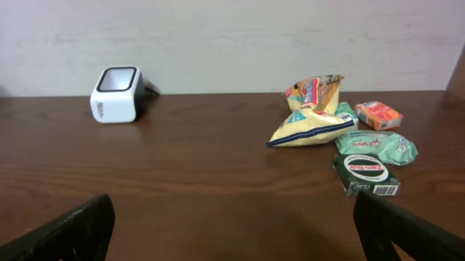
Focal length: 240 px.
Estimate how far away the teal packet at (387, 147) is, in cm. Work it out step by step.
Real span ~ 12.1 cm
Opposite edges: (338, 137), (417, 153)
Span in pixels = sqrt((417 - 338)**2 + (153 - 137)**2) = 81 px
Depth = focal length * real span / span in pixels = 240 * 12.1 / 81 = 35.9 cm
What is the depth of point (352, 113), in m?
0.481
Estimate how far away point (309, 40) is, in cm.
55.2
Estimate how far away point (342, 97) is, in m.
0.584
